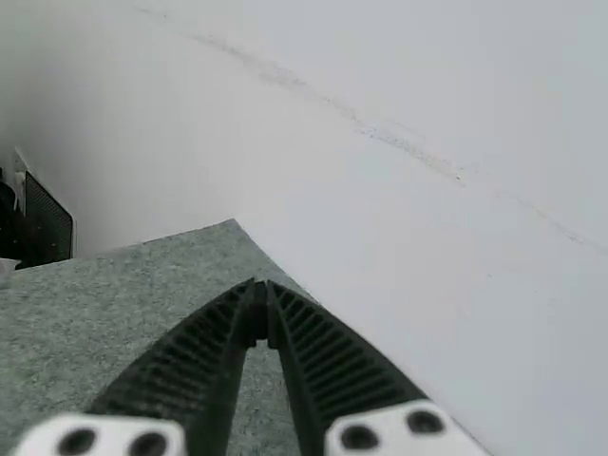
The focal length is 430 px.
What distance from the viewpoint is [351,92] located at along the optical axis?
33.1cm

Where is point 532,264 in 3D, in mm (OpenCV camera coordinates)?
(146, 27, 271)

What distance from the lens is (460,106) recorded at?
0.909ft

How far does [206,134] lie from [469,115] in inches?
11.26

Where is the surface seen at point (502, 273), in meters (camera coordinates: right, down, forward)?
(0.135, 0.034, 0.286)

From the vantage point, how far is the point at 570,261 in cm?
25.6

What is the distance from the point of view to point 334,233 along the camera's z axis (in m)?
0.379

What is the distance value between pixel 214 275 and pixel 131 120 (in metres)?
0.273

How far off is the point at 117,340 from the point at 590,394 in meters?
0.336

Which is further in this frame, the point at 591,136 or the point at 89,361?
the point at 89,361

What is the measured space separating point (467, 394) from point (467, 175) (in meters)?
0.167

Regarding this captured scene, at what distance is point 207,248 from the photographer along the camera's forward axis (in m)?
0.451

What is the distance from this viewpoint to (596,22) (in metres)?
0.218

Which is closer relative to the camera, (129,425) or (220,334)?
(129,425)

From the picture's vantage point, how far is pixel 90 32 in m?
0.583

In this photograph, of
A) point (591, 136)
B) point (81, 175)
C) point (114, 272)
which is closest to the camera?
point (591, 136)

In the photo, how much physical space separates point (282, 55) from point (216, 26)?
0.092 meters

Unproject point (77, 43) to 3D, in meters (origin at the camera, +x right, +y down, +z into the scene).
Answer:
(-0.314, -0.254, 0.616)

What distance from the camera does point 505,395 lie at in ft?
1.002

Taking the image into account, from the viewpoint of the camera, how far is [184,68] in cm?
46.4

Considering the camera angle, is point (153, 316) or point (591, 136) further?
point (153, 316)

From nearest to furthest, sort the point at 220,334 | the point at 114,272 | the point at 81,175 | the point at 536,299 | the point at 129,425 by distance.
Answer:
the point at 129,425 → the point at 220,334 → the point at 536,299 → the point at 114,272 → the point at 81,175

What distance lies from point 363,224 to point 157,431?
29.4 centimetres
